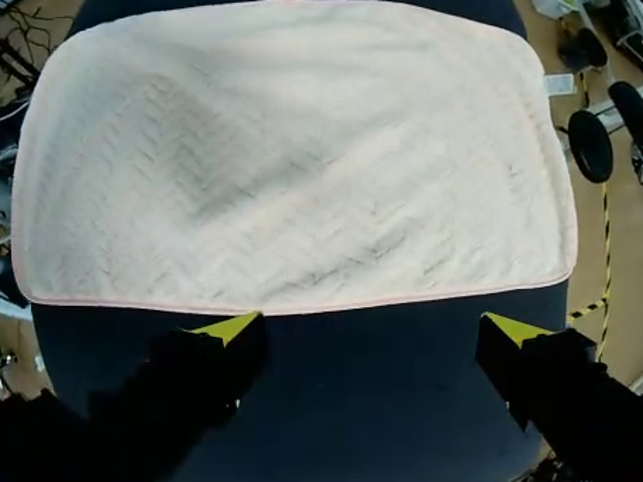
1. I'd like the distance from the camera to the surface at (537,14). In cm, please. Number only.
104.1
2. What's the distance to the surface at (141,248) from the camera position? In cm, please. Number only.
24.6
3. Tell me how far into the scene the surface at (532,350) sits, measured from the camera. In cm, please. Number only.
6.5
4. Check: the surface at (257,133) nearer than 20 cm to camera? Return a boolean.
False
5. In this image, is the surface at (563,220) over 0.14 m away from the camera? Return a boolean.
True
